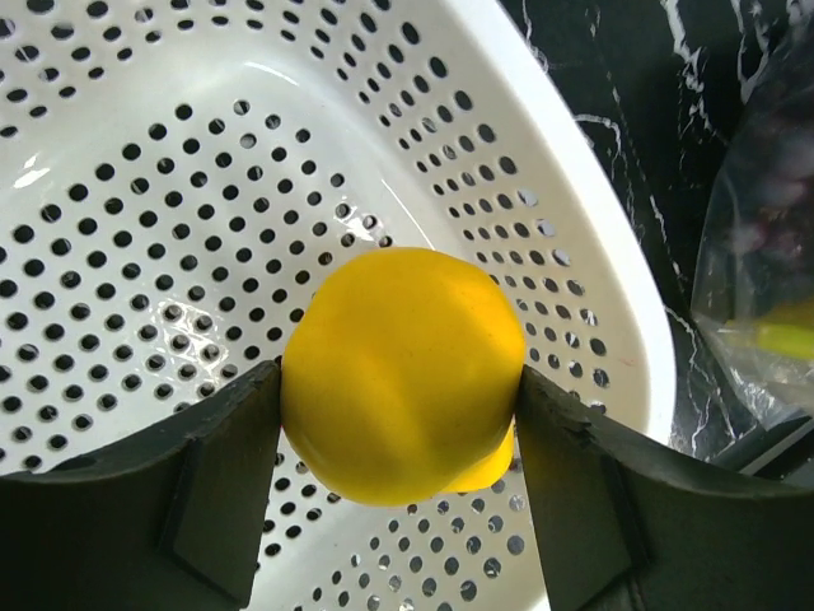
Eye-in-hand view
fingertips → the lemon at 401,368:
1 in.
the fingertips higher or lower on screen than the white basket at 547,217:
Lower.
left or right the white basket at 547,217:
Right.
